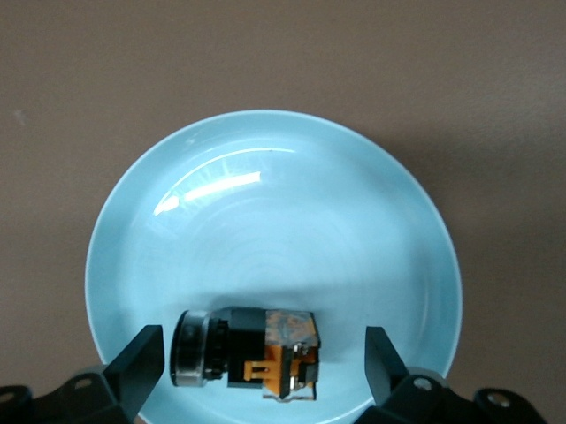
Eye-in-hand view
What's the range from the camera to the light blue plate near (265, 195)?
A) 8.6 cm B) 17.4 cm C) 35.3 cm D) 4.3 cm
B
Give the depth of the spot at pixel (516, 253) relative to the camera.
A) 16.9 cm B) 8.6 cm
A
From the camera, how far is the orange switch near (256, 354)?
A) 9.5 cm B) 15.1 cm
B
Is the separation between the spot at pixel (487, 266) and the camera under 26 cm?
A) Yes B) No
A
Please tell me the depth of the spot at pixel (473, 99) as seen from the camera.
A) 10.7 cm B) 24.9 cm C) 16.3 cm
C
